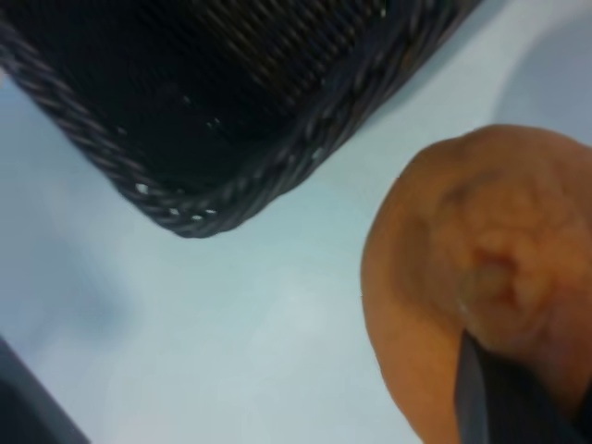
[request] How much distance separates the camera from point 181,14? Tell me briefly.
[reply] It's about 10.7 inches away.
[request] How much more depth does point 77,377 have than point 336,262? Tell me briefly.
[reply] Point 77,377 sits 1.8 inches further back.
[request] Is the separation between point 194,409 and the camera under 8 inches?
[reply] No
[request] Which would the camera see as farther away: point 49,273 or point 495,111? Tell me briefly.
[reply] I'd go with point 49,273.
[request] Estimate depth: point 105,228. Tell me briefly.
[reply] I'd estimate 12.4 inches.
